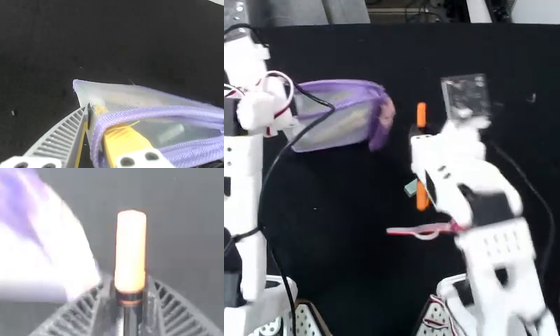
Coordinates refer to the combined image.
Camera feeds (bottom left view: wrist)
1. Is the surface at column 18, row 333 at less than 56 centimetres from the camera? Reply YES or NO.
YES
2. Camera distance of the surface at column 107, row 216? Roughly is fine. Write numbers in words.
Thirty-two centimetres
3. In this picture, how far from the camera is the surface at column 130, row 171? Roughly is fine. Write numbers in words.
Thirty-four centimetres
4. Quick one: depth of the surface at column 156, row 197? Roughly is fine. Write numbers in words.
Thirty-two centimetres
